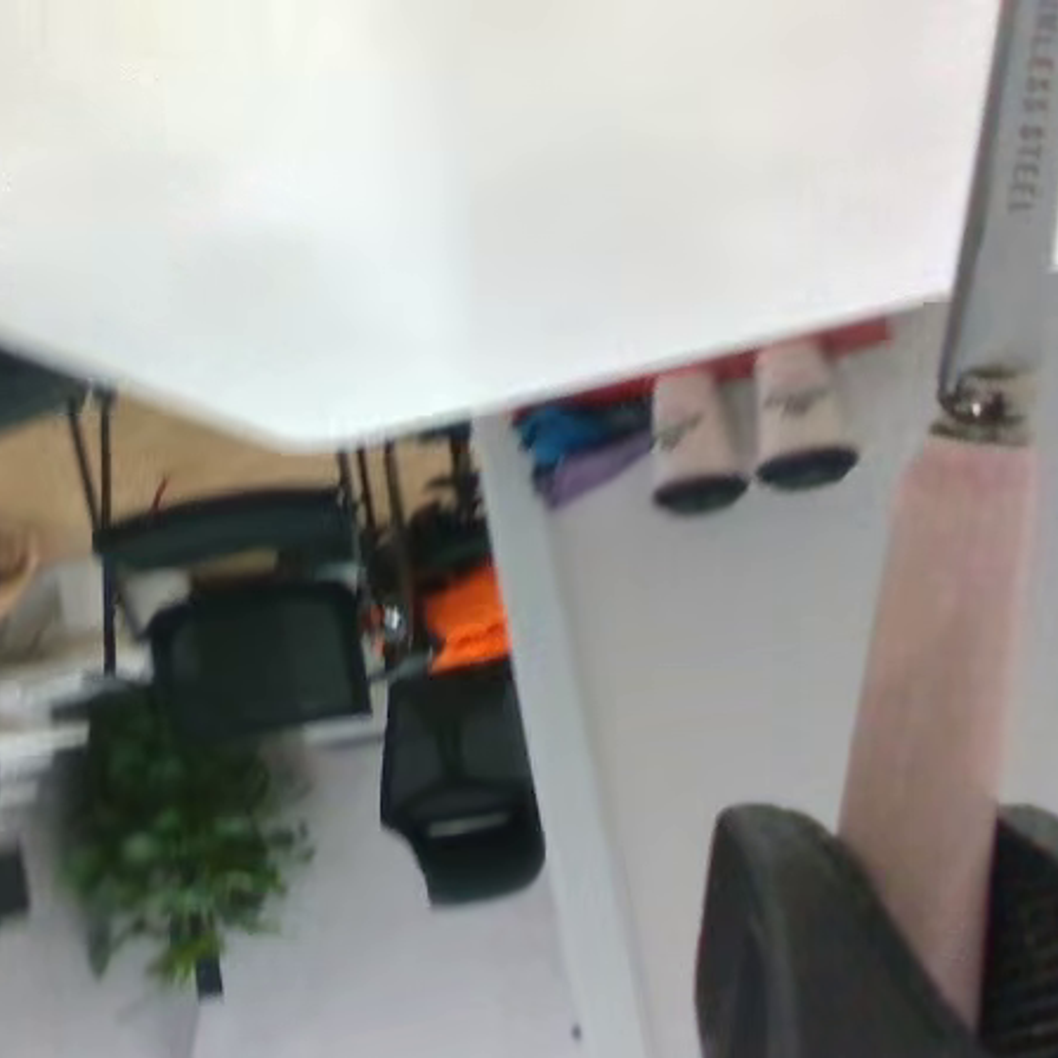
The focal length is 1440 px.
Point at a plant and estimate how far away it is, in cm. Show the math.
Location: (180, 837)
Edges: (62, 802), (277, 910)
Size in the image = sqrt((277 - 62)^2 + (910 - 802)^2) = 241 px
Actual size ≈ 53.9 cm
Depth = focal length * actual size / size in the image = 1440 * 53.9 / 241 = 322.1 cm
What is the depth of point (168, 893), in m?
3.127
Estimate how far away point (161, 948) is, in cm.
311.5
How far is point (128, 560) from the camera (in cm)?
220.2
